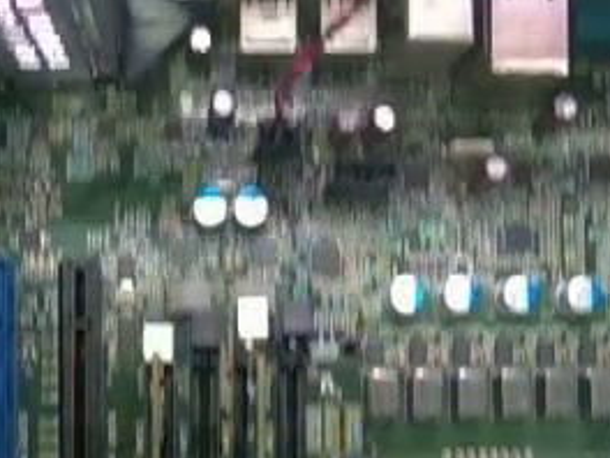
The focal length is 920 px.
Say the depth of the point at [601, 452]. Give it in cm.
22.1 cm
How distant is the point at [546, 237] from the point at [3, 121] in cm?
13.3 cm
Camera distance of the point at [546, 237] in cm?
22.7 cm
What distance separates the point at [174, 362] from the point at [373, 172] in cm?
6.3 cm
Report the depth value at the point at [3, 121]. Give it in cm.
21.6 cm
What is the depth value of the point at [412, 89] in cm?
22.8 cm
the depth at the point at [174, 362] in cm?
20.8 cm
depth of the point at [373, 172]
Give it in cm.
21.7 cm
